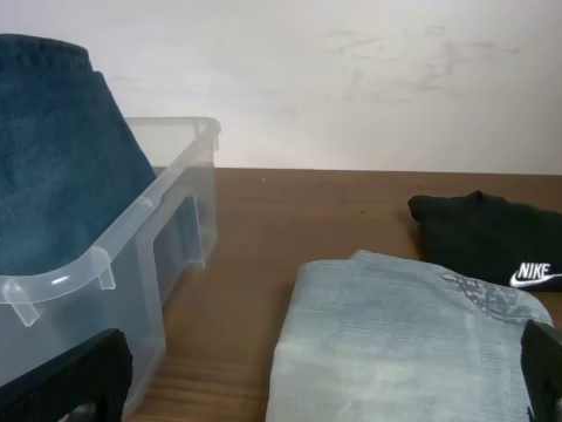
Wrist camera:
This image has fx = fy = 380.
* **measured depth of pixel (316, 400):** 22.8 centimetres
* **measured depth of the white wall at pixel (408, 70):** 53.0 centimetres
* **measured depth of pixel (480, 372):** 23.0 centimetres
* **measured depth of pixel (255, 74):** 56.7 centimetres
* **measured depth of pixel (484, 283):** 28.2 centimetres
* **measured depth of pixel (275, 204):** 52.8 centimetres
